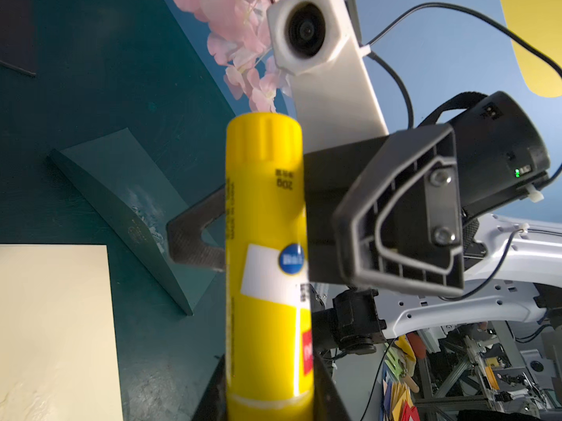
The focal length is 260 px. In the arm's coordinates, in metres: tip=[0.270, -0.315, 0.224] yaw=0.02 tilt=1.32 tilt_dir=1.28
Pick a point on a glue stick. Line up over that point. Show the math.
Glue stick: at (263, 179)
Spot straight below the gripper: (55, 397)
Offset right in the image ≈ -0.040 m, ignoring height (the point only appears right of the landing spot because of the viewpoint)
Offset up in the image ≈ 0.030 m
Image right, in the arm's axes = (cos(yaw), sin(yaw)) = (cos(0.02), sin(0.02)) = (1.000, 0.020)
Image up, in the arm's axes = (-sin(yaw), cos(yaw)) = (-0.020, 1.000)
Move = offset right × image right + offset up × image up = -0.040 × (1.000, 0.020) + 0.030 × (-0.020, 1.000) = (-0.041, 0.029) m
Goal = tip + move = (0.270, -0.315) + (-0.041, 0.029) = (0.229, -0.286) m
Length of the move = √((-0.041)² + 0.029²) = 0.050 m
Lined up to begin with (within 0.02 m)? 0.050 ≥ 0.02, so no
